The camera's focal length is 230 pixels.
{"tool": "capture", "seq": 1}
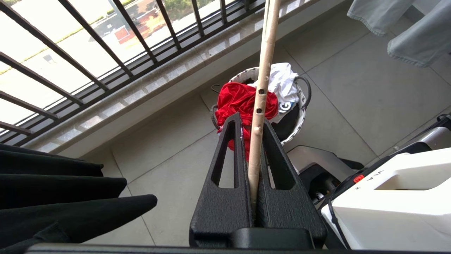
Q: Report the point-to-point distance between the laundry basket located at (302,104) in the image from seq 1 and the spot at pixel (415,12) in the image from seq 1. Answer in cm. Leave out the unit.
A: 110.7
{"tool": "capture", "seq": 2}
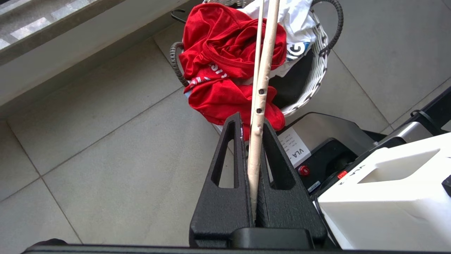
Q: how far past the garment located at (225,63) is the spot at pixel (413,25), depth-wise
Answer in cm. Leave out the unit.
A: 54.4
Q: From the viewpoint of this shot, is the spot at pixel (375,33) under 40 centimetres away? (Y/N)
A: N.
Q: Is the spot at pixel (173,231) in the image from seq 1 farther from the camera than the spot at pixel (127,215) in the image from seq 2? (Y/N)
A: Y.
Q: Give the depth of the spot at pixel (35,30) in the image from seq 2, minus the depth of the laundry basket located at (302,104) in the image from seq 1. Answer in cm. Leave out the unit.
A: -36.8
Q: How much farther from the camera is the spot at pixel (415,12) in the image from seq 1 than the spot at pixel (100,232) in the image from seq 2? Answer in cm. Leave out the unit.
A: 59.3
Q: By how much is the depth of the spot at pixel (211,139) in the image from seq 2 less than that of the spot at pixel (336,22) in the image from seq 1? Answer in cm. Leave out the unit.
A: 55.7
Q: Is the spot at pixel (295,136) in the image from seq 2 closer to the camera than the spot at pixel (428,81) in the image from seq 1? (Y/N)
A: Y.
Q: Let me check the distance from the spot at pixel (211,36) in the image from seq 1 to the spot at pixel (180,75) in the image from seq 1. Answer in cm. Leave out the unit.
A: 24.2
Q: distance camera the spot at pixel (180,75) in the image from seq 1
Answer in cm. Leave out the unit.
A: 111.0
